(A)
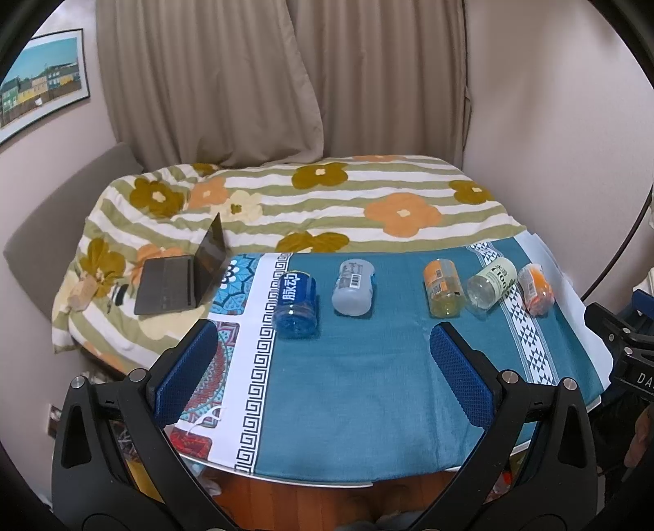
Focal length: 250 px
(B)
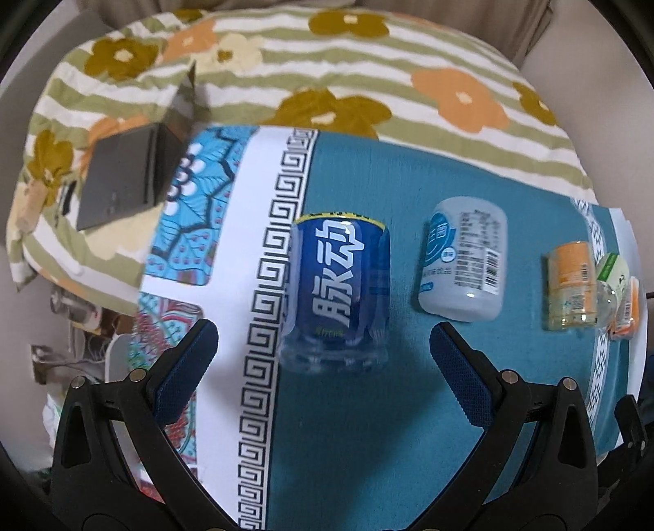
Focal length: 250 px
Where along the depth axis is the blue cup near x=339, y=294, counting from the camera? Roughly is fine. Looks like 5 in.
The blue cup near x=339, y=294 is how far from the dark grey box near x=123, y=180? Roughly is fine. Approximately 22 in.
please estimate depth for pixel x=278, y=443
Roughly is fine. Looks like 6 in.
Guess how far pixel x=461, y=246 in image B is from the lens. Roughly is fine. About 5 in from the camera.
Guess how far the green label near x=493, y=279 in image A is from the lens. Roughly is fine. Roughly 13 in from the viewpoint.
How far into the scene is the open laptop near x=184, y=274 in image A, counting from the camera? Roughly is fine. 30 in from the camera.
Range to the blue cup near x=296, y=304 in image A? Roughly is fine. About 13 in from the camera.
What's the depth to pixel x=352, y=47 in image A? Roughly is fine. That's 40 in.
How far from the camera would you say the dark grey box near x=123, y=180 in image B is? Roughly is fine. It's 16 in away.
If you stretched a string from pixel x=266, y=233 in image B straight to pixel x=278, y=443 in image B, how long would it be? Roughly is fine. That's roughly 7 in.
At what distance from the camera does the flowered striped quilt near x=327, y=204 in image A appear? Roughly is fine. The flowered striped quilt near x=327, y=204 in image A sits about 39 in away.
